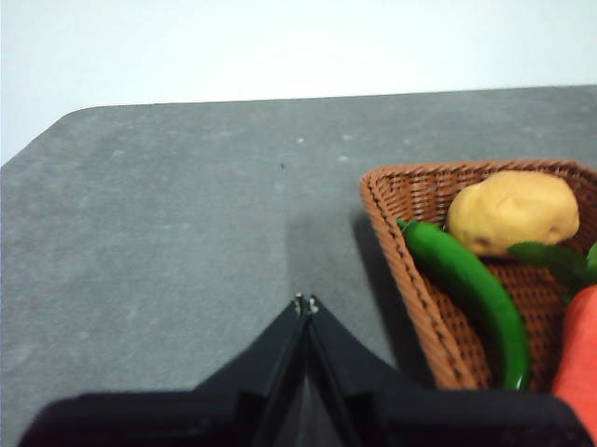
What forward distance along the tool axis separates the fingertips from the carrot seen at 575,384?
53 millimeters
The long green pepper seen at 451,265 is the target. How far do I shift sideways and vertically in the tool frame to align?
Right by 97 millimeters / down by 54 millimeters
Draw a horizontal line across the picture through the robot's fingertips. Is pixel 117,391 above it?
No
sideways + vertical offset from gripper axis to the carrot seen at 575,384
Right by 132 millimeters / down by 75 millimeters
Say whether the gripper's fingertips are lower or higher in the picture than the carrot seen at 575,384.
Higher
